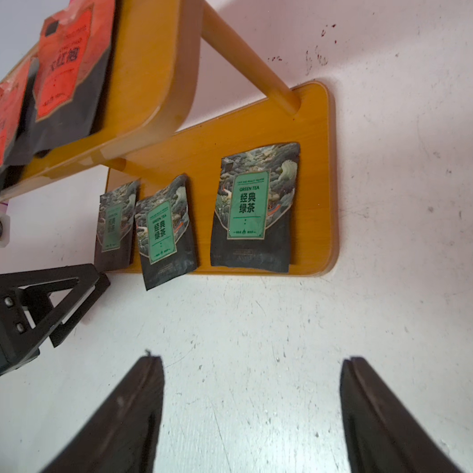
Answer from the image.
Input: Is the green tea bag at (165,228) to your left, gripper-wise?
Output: Yep.
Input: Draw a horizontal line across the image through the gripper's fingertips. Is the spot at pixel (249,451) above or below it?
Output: Below.
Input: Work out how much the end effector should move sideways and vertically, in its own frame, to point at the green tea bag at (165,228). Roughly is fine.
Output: Left 88 millimetres, down 59 millimetres.
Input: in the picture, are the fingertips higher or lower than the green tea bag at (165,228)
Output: Lower.
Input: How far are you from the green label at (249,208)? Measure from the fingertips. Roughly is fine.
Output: ~146 millimetres.
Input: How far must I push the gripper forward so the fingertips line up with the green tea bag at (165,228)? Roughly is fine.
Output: ~181 millimetres.
